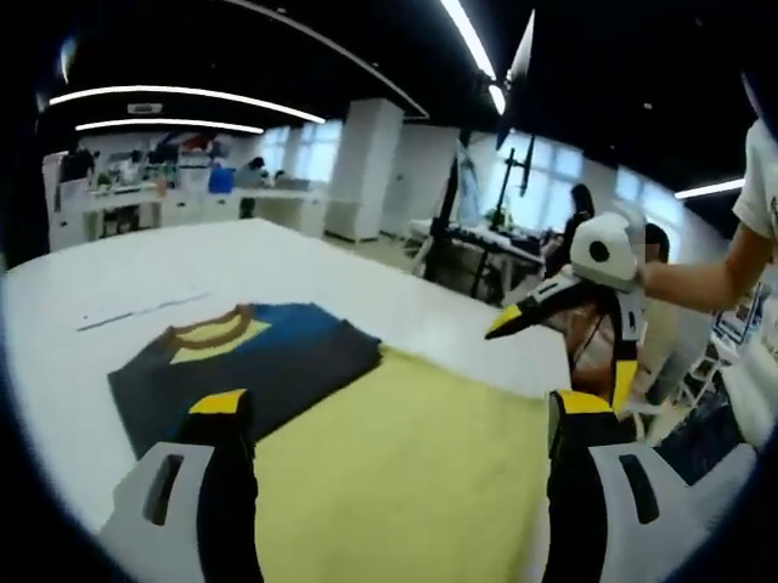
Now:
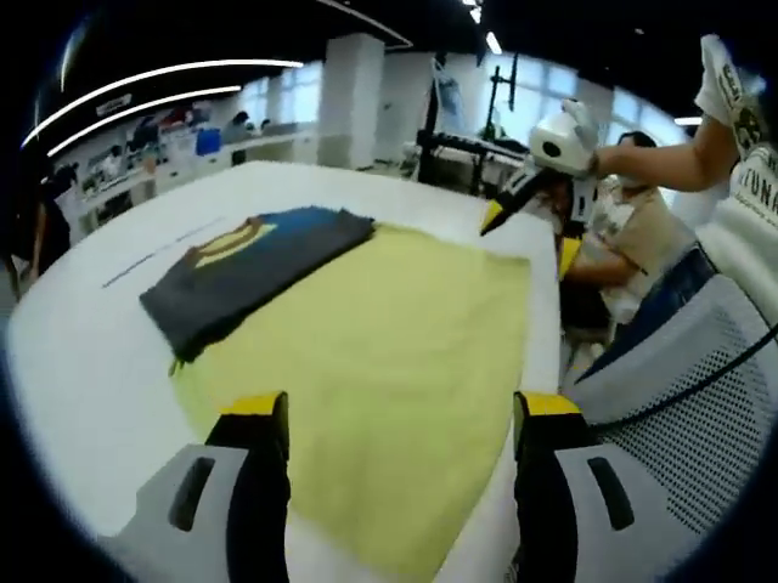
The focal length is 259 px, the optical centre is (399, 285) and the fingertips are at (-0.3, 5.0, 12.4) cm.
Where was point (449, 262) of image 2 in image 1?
[462, 409]
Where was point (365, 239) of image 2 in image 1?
[369, 369]
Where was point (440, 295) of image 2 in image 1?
[451, 458]
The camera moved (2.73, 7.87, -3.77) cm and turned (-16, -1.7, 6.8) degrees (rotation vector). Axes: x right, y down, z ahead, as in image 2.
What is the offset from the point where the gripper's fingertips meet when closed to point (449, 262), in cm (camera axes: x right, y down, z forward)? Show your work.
In image 1: (462, 409)
Lens distortion: too large to triangulate
Depth by eye ≈ 32.0 cm
Right of the camera = (x - centre x) × depth / focal length = (449 - 399) × 32.0 / 259 = 6.2 cm
Down from the camera = (y - centre y) × depth / focal length = (262 - 285) × 32.0 / 259 = -2.8 cm
Offset = (right, down, depth) - fingertips = (6.2, -2.8, 32.0) - (-0.3, 5.0, 12.4) = (6.5, -7.8, 19.6) cm
Between the fingers? no
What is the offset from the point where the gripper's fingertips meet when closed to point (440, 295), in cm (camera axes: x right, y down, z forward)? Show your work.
In image 1: (451, 458)
Lens distortion: too large to triangulate
Depth by eye ≈ 26.4 cm
Right of the camera = (x - centre x) × depth / focal length = (440 - 399) × 26.4 / 259 = 4.2 cm
Down from the camera = (y - centre y) × depth / focal length = (295 - 285) × 26.4 / 259 = 1.0 cm
Offset = (right, down, depth) - fingertips = (4.2, 1.0, 26.4) - (-0.3, 5.0, 12.4) = (4.5, -4.0, 14.0) cm
Between the fingers? no
